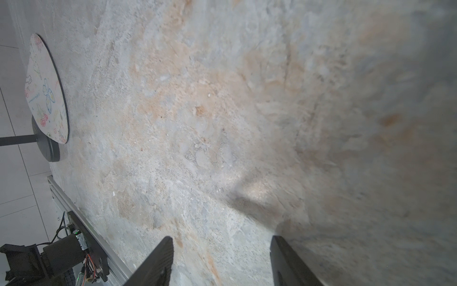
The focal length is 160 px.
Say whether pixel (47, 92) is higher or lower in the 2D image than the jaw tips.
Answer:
Higher.
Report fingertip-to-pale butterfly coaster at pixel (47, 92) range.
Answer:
0.436 meters.
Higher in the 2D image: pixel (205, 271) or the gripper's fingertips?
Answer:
The gripper's fingertips.
